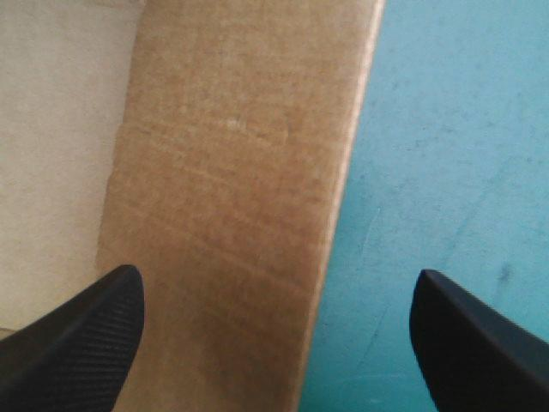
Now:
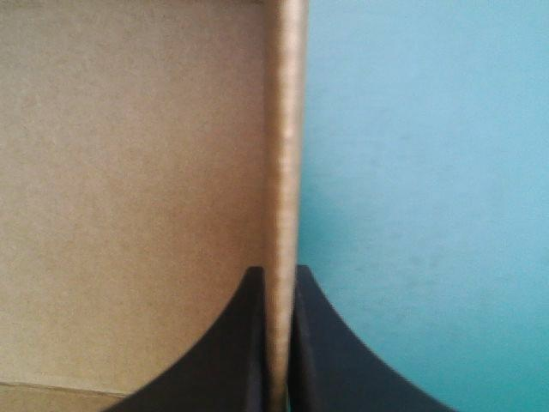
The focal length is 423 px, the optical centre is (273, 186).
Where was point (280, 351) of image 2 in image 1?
moved
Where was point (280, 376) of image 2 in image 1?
moved
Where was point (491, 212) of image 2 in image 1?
out of view
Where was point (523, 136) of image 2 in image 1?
out of view
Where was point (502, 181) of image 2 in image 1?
out of view
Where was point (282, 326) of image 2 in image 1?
moved
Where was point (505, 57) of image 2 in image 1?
out of view
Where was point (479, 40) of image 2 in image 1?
out of view
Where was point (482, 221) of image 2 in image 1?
out of view
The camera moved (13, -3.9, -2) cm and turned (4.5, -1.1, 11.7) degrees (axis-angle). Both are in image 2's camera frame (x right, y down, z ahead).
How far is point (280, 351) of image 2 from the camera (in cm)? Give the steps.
Same point in image 1: it moved, so can't triangulate
Estimated depth ≈ 9.2 cm
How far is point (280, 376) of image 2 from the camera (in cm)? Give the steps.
Same point in image 1: it moved, so can't triangulate
Estimated depth ≈ 9.3 cm
